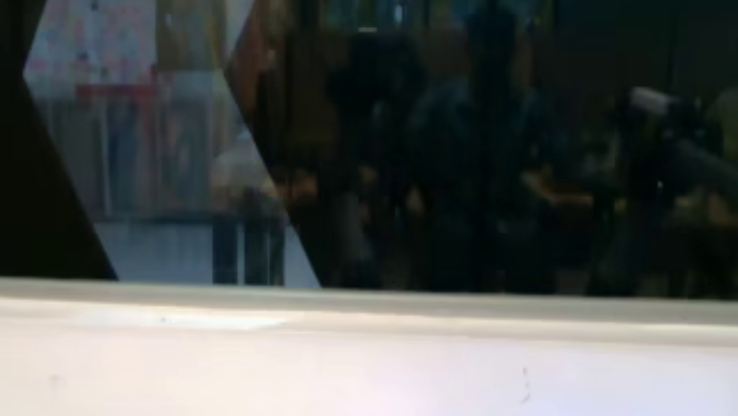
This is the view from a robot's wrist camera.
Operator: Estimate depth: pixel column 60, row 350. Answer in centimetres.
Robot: 70.7 centimetres
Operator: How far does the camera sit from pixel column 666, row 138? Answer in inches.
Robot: 28.1 inches
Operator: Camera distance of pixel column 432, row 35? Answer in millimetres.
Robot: 692 millimetres
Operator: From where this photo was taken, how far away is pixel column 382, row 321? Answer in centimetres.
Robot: 70.7 centimetres
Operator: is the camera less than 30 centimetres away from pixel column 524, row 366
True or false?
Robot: False
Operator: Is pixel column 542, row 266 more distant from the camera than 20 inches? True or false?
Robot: True
